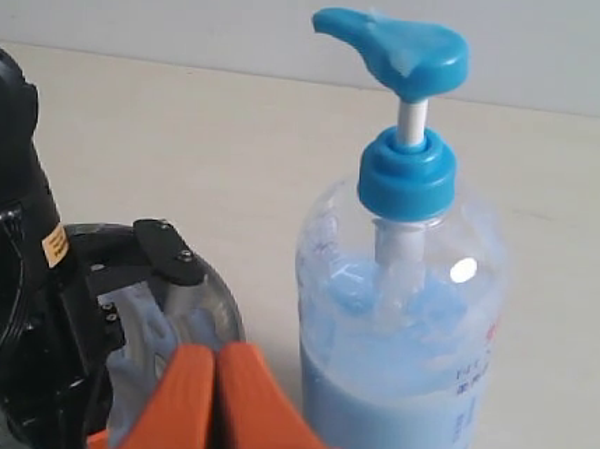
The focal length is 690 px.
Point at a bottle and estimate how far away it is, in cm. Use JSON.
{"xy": [404, 361], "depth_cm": 27.5}
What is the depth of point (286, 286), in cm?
50.0
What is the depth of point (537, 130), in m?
0.60
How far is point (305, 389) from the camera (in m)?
0.34
